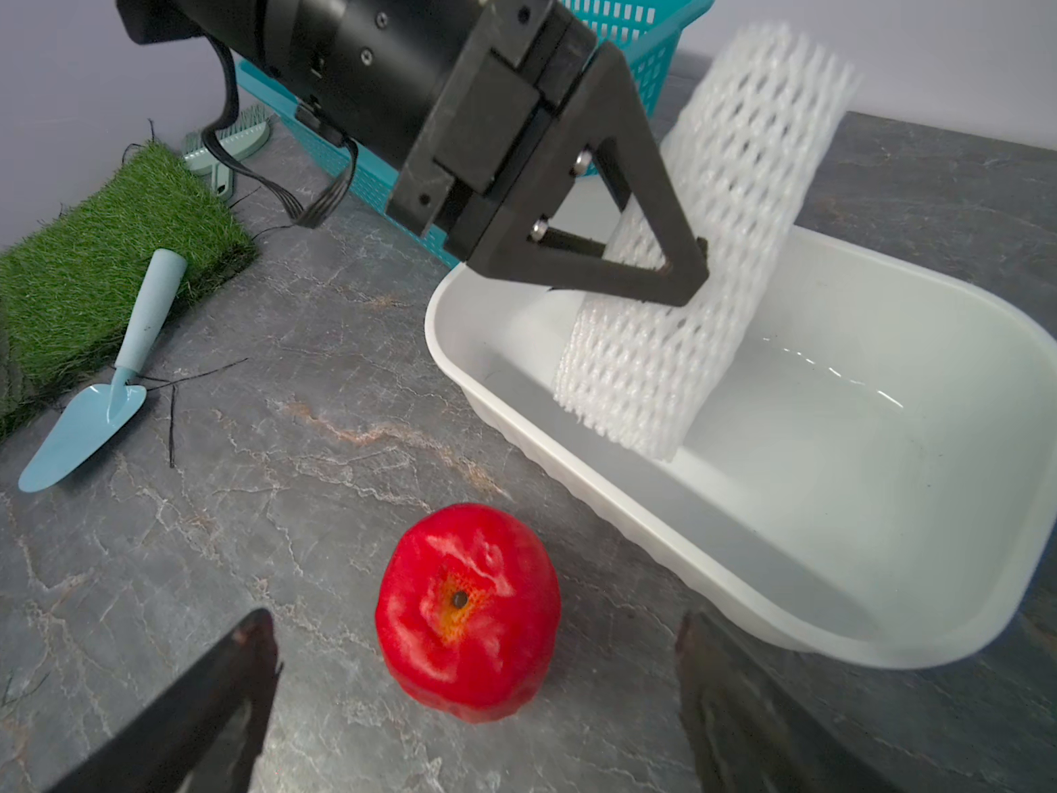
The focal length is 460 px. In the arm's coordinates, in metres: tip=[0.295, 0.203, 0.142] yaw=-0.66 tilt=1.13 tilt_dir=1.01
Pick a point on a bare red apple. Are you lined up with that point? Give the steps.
Bare red apple: pixel (468, 612)
Going straight down, the gripper lands at: (516, 680)
Offset right in the picture ~ -0.015 m
Offset up in the picture ~ 0.018 m
Picture right, in the arm's axes = (cos(yaw), sin(yaw)) = (cos(-0.66), sin(-0.66)) = (0.790, -0.613)
Picture up, in the arm's axes = (-sin(yaw), cos(yaw)) = (0.613, 0.790)
Move = offset right * picture right + offset up * picture up = -0.015 * (0.790, -0.613) + 0.018 * (0.613, 0.790) = (-0.001, 0.023) m
New position = tip + move = (0.295, 0.203) + (-0.001, 0.023) = (0.294, 0.226) m
Length of the move = sqrt((-0.001)**2 + 0.023**2) = 0.023 m
Lined up (within 0.02 m)? 0.023 >= 0.02, so no
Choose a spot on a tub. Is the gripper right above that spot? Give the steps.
Tub: pixel (836, 477)
Going straight down, the gripper lands at: (516, 680)
Offset right in the picture ~ 0.148 m
Offset up in the picture ~ 0.079 m
Picture right, in the arm's axes = (cos(yaw), sin(yaw)) = (cos(-0.66), sin(-0.66)) = (0.790, -0.613)
Picture up, in the arm's axes = (-sin(yaw), cos(yaw)) = (0.613, 0.790)
Move = offset right * picture right + offset up * picture up = 0.148 * (0.790, -0.613) + 0.079 * (0.613, 0.790) = (0.165, -0.028) m
New position = tip + move = (0.295, 0.203) + (0.165, -0.028) = (0.460, 0.175) m
Length of the move = sqrt(0.165**2 + (-0.028)**2) = 0.167 m
Lined up (within 0.02 m)? 0.167 >= 0.02, so no
